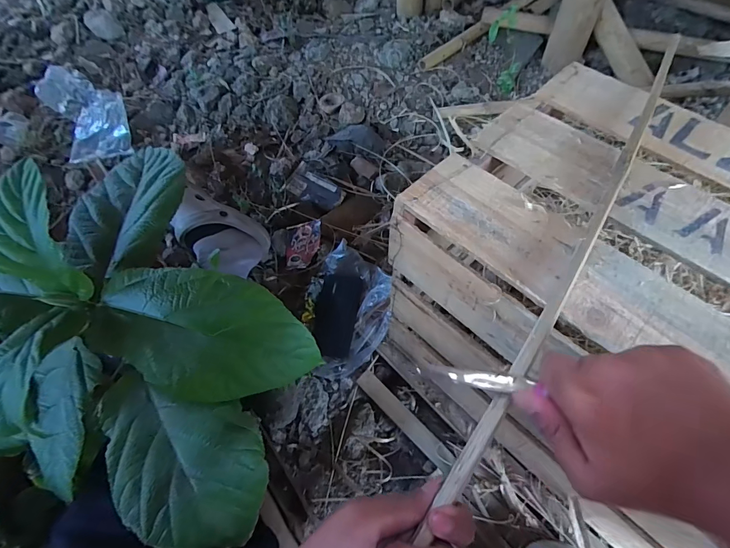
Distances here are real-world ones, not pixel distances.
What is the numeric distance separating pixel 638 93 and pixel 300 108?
769mm

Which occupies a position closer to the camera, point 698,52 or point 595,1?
point 595,1

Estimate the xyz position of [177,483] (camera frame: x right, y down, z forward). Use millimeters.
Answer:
(-175, 196, 349)

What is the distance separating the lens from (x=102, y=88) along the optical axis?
987mm

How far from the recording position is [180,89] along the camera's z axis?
985 millimetres

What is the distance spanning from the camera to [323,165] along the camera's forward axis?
90.5 centimetres

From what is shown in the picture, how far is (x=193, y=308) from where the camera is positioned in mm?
337

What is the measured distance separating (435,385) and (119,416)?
0.463 metres

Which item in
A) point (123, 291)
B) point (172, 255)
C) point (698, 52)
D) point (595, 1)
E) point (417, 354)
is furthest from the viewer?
point (698, 52)

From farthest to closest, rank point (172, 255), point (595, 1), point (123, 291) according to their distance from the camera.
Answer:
point (595, 1) > point (172, 255) > point (123, 291)

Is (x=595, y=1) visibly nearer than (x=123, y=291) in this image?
No

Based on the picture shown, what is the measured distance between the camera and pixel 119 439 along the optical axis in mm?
344

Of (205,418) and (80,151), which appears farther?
(80,151)

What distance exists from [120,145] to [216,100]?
0.255 m

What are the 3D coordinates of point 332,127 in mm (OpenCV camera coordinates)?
(-85, -379, 968)

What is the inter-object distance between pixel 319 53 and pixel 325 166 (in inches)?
16.22

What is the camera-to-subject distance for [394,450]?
628 mm

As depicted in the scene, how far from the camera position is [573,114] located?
44.3cm

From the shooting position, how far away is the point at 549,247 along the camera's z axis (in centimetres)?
34.4

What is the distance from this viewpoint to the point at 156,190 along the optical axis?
0.428 meters

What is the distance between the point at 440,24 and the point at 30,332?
123.5 cm

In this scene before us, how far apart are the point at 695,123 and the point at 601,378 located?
390mm

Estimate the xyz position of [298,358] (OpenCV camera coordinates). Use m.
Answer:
(-0.071, 0.091, 0.402)
